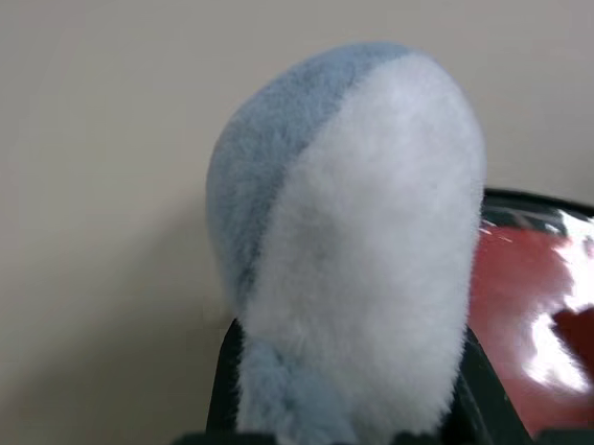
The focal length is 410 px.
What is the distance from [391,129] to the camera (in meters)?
0.07

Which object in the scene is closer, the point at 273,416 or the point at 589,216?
the point at 273,416

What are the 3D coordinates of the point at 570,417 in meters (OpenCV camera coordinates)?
(0.088, 0.063, 0.135)

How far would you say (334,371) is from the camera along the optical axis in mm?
70

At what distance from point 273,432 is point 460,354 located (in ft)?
0.12

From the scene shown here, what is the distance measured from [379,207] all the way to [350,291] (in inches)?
0.62

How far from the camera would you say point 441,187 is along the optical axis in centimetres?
7.8

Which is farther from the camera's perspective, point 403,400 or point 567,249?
point 567,249

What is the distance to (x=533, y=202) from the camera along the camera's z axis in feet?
0.57

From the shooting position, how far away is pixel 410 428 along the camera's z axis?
6.7 centimetres

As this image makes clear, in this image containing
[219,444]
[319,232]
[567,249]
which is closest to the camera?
[219,444]

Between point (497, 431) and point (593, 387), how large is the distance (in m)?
0.10

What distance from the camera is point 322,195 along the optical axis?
2.99 inches

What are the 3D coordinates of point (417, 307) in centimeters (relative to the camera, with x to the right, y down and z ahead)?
(2.1, 1.5, 7.2)

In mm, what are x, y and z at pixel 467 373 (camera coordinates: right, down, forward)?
(30, 27, 74)

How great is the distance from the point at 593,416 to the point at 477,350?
9.2 cm

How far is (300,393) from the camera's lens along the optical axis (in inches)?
2.68

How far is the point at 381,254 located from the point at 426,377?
22 millimetres

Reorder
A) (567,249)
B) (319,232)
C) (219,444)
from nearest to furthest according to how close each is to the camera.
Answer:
1. (219,444)
2. (319,232)
3. (567,249)

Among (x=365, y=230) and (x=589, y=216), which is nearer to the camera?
(x=365, y=230)

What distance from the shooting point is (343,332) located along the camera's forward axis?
0.07m

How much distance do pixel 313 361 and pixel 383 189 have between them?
0.03m

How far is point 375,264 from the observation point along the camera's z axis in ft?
0.24
